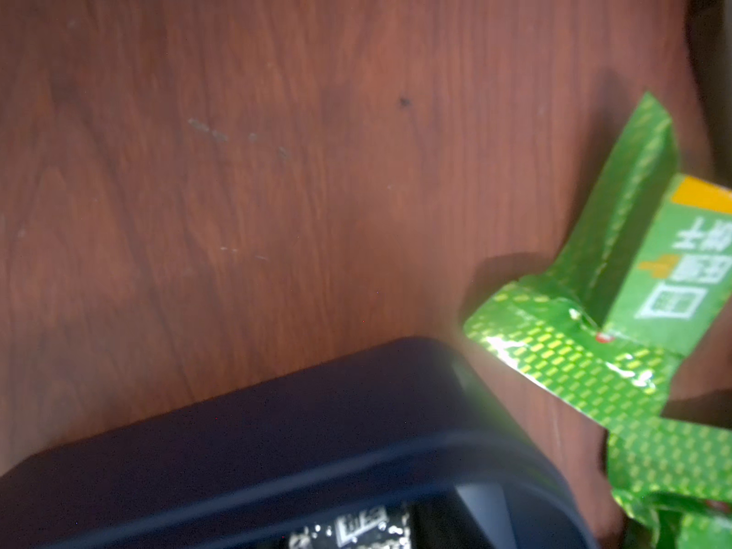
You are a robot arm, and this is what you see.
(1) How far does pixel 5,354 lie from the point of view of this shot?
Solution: 105 mm
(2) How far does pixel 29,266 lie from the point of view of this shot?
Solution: 101 mm
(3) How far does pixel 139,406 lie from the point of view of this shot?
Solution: 108 mm
